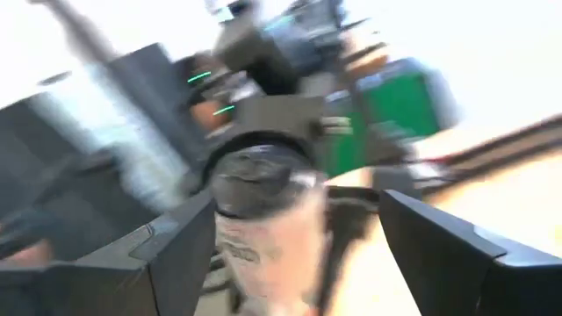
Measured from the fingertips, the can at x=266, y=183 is 4.5 centimetres away.
